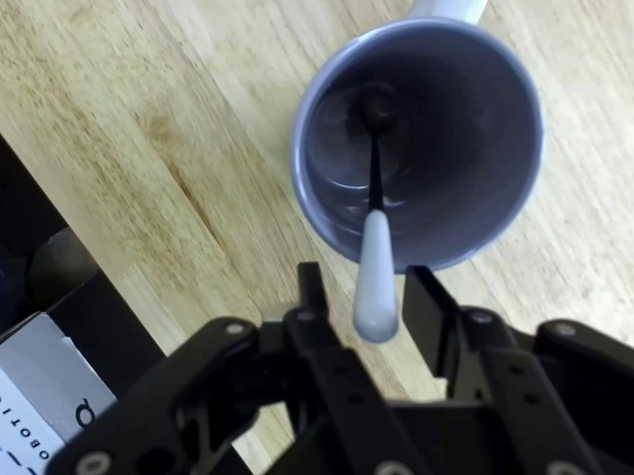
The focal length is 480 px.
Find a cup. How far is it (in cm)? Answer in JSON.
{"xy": [461, 146], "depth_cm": 21.1}
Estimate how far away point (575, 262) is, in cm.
30.4
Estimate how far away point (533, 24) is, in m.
0.27
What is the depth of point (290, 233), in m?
0.30
